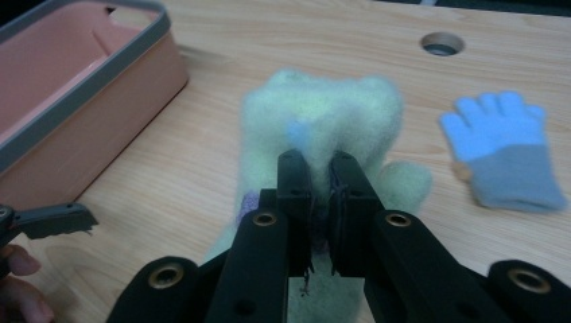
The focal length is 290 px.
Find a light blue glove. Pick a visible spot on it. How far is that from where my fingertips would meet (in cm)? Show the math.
Where the fingertips would meet: pixel (307, 183), depth: about 11.2 cm
Light blue glove: pixel (494, 131), depth: about 25.8 cm
Forward = object depth - fingertip depth = 25.8 - 11.2 = 14.6 cm
Right of the fingertips: about 17.8 cm
Down from the fingertips: about -3.6 cm
Total distance = sqrt(forward^2 + right^2 + down^2) = sqrt(14.6^2 + 17.8^2 + (-3.6)^2) = 23.3 cm
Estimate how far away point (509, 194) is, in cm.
21.6
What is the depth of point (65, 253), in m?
0.257
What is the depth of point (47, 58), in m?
0.377
